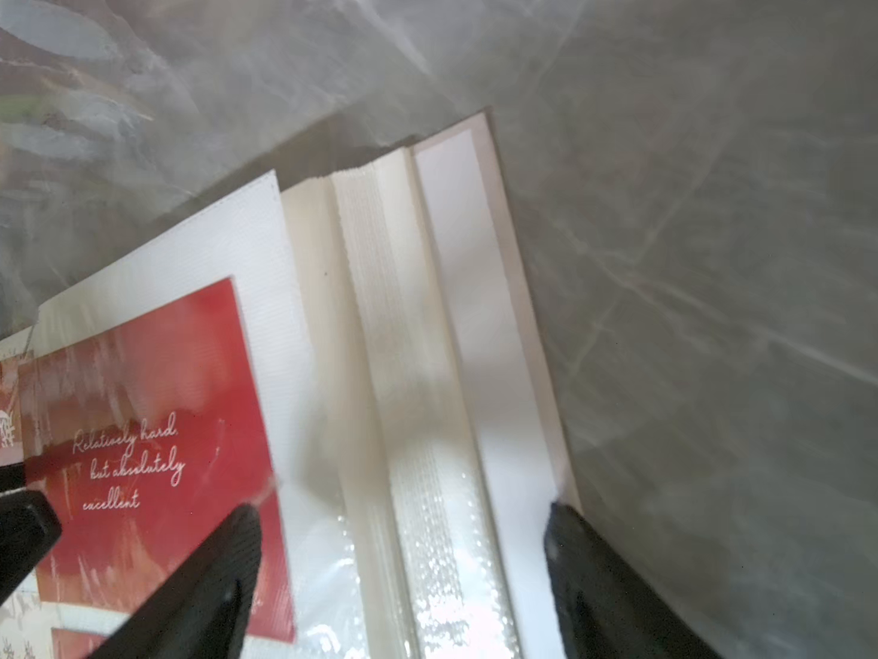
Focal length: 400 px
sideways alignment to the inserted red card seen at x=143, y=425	Left by 9 centimetres
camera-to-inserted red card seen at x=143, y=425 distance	14 centimetres
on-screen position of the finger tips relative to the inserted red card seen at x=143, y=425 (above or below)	Below
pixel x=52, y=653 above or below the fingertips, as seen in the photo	Below
